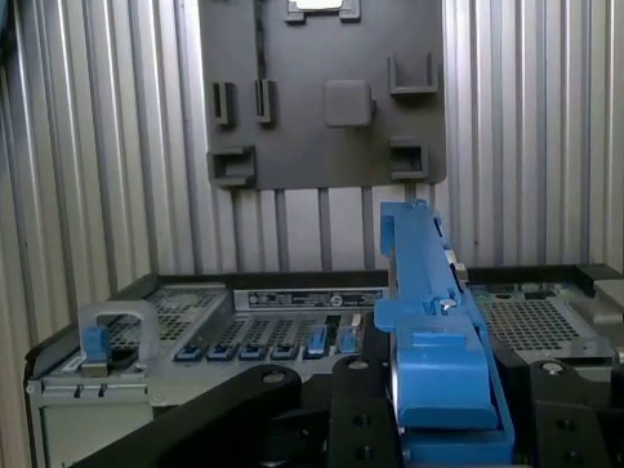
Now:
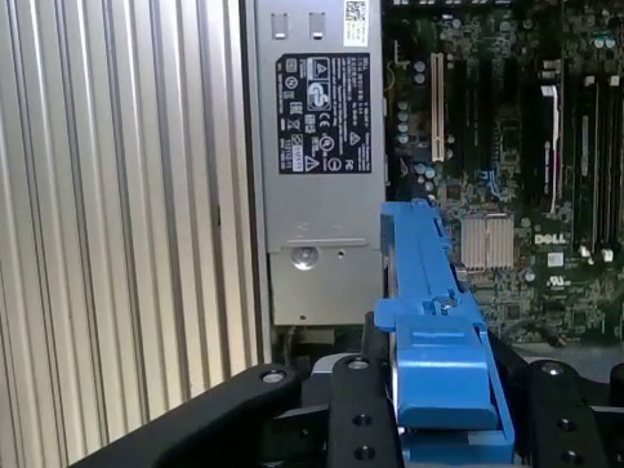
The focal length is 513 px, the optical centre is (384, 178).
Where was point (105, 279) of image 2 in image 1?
out of view
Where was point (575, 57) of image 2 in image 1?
hidden
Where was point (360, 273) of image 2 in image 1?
out of view
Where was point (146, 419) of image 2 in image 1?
out of view
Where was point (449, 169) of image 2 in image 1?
hidden
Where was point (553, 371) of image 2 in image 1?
on the gripper
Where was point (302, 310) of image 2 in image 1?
out of view
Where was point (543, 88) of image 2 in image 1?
hidden
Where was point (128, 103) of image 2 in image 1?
[2, 381]
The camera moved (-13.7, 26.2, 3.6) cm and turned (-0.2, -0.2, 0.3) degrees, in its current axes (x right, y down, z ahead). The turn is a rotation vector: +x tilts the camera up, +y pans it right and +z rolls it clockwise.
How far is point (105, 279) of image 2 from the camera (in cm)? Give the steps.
In image 1: out of view, so can't triangulate
Depth ~ 47.0 cm
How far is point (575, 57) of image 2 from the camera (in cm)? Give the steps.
In image 1: hidden, so can't triangulate
Depth ~ 42.0 cm
